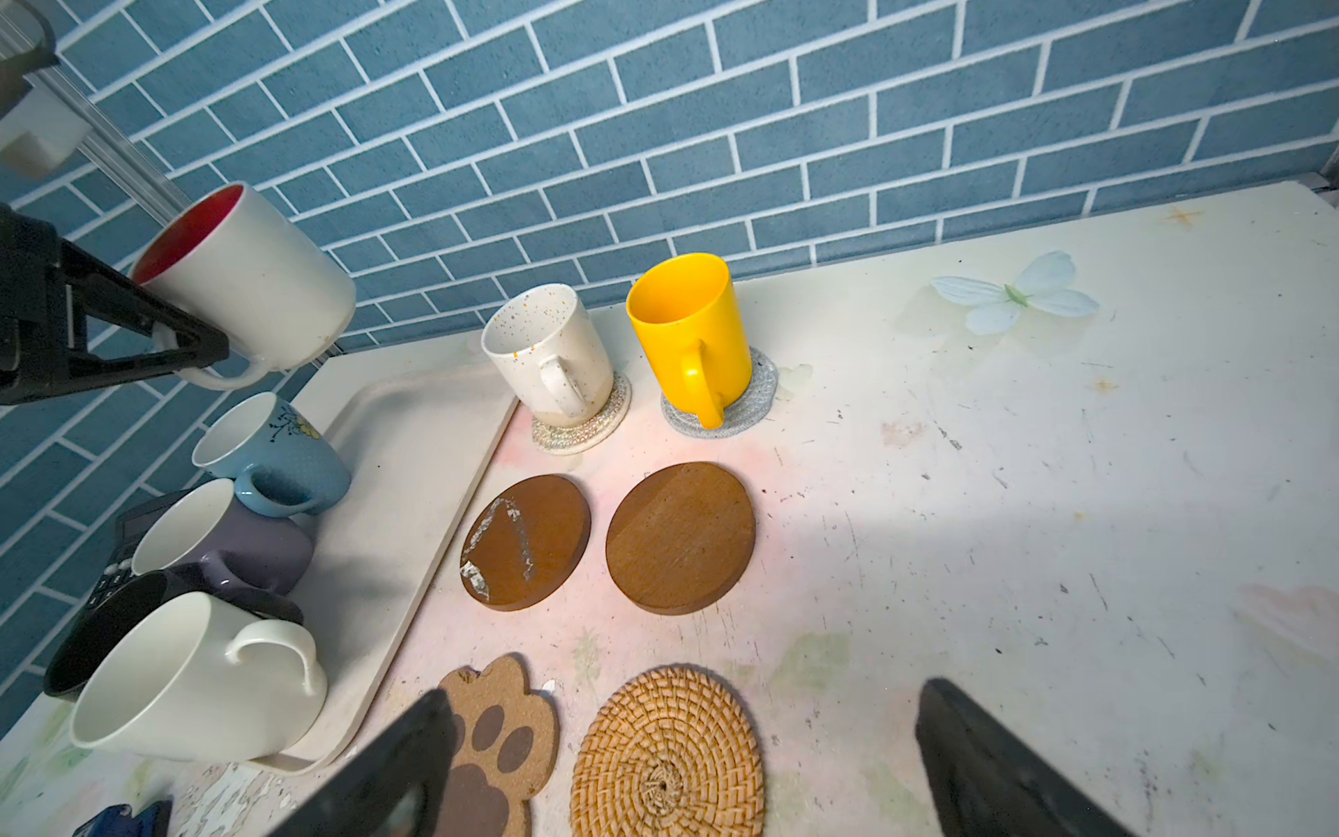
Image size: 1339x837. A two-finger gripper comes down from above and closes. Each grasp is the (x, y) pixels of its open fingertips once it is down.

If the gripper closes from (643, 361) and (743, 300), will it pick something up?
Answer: Yes

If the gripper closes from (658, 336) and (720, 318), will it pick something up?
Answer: No

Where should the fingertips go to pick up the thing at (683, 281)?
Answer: [[634, 347], [745, 306]]

